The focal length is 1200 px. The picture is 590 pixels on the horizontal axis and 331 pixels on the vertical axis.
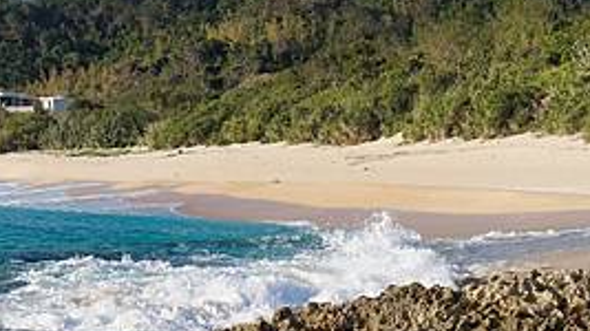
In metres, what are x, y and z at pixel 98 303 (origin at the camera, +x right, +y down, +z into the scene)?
(-2.47, 1.73, 14.84)

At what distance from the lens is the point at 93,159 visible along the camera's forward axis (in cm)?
5903

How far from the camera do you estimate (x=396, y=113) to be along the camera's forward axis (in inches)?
2031

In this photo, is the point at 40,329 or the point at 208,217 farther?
the point at 208,217

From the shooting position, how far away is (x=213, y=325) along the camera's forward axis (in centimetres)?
1349

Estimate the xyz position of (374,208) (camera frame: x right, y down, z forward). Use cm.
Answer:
(201, 111, 3090)

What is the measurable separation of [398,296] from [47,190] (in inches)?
1370

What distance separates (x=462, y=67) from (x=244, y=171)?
15.8 meters

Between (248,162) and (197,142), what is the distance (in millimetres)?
13542

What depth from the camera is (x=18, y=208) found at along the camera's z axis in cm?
3633

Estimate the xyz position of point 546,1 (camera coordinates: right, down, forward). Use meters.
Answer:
(15.76, -10.33, 78.59)

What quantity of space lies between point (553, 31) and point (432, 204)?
32.1 metres

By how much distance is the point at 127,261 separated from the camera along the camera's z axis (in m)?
20.3

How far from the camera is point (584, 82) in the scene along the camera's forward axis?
4457 centimetres

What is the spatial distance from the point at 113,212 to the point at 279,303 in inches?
772

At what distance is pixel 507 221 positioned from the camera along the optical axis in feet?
85.5

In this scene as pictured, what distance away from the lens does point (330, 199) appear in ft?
111

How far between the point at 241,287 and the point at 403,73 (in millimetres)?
45506

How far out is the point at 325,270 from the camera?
18.1 m

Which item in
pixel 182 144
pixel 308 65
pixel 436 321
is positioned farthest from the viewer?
pixel 308 65

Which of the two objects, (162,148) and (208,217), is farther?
(162,148)

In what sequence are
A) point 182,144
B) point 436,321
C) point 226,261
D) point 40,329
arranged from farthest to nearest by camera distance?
point 182,144 → point 226,261 → point 40,329 → point 436,321

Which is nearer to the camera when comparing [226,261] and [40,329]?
[40,329]
